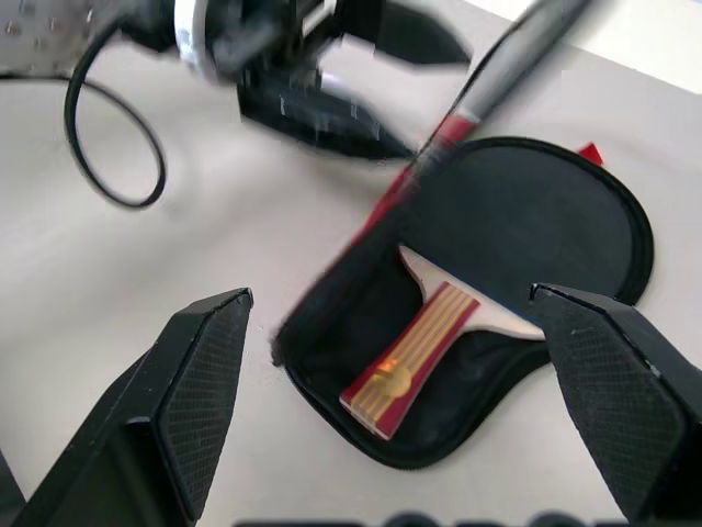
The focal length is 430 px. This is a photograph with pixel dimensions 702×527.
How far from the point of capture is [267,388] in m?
0.252

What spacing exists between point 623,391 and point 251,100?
0.515 feet

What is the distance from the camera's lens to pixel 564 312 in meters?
0.091

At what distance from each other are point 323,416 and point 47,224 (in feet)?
0.810

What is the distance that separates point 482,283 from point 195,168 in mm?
229

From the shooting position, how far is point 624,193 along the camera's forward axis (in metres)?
0.328

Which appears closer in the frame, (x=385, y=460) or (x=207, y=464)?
(x=207, y=464)

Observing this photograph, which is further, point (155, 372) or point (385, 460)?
point (385, 460)

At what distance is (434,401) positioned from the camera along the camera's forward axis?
0.243 metres

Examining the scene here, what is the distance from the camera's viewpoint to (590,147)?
14.06 inches

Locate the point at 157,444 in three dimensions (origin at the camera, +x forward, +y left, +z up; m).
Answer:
(0.061, 0.027, -0.026)

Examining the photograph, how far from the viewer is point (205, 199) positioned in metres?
0.321

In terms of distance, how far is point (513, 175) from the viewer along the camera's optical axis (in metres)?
0.338

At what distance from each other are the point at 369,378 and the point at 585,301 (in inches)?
6.60

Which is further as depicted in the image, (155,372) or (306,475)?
(306,475)

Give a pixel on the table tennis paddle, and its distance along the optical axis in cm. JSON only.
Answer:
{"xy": [527, 231], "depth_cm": 31.0}

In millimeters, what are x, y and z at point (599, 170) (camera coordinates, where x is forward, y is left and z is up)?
(341, -202, 73)

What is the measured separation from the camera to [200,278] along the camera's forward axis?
28.8 centimetres
